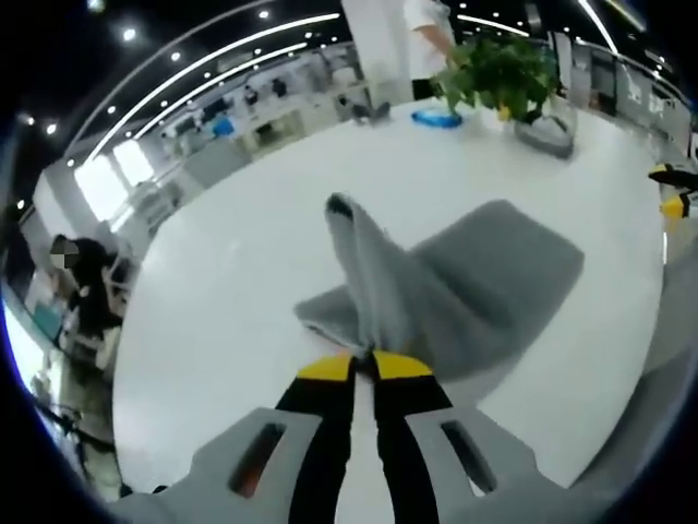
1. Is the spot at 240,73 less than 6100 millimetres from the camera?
Yes.
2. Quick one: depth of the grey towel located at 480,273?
Somewhere near 9.8 inches.
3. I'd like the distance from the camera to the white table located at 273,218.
18.9 inches, roughly.
